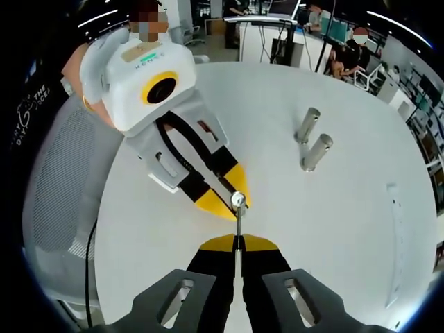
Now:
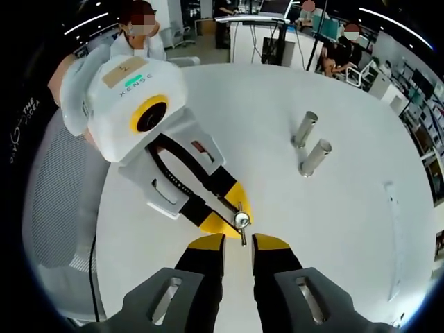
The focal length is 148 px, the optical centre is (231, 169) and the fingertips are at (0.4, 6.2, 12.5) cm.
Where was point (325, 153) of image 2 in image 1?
[326, 147]
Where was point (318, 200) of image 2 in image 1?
[319, 195]
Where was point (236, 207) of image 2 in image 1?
[233, 187]
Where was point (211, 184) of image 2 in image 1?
[212, 162]
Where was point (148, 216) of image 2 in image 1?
[151, 196]
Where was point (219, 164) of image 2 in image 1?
[222, 144]
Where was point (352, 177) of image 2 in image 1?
[355, 176]
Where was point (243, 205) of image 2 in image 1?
[242, 187]
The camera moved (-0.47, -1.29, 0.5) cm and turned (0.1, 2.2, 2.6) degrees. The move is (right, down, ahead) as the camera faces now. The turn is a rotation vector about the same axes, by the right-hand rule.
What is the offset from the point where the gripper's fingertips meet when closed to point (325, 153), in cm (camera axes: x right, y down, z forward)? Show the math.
In image 1: (326, 147)
Lens distortion: too large to triangulate
Depth ≈ 15.2 cm
Right of the camera ≈ 11.3 cm
Down from the camera ≈ -2.0 cm
From the fingertips = (right, down, depth) − fingertips = (11.3, -2.0, 15.2) − (0.4, 6.2, 12.5) = (10.9, -8.2, 2.7) cm
Between the fingers? no
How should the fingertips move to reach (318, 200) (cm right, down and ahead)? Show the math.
In image 1: (319, 195)
Lens distortion: too large to triangulate
Depth ≈ 18.6 cm
Right of the camera ≈ 12.8 cm
Down from the camera ≈ 4.4 cm
From the fingertips = (right, down, depth) − fingertips = (12.8, 4.4, 18.6) − (0.4, 6.2, 12.5) = (12.4, -1.8, 6.1) cm
Between the fingers? no
